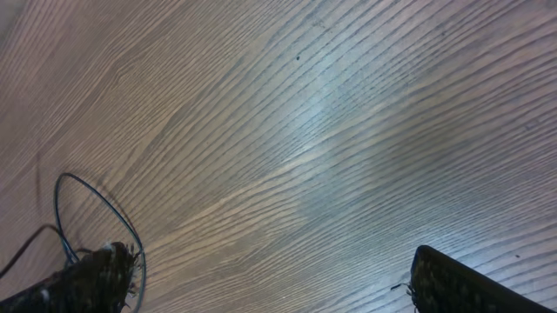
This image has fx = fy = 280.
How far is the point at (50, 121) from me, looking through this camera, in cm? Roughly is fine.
The depth is 41 cm.
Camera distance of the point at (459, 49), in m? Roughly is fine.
The camera is 0.24 m from the point at (459, 49).
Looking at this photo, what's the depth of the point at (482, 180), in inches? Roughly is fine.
It's roughly 10 in from the lens.
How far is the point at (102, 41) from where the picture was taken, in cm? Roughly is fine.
Its depth is about 36 cm.
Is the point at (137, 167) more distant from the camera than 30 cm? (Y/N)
Y
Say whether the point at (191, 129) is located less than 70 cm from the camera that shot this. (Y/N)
Y
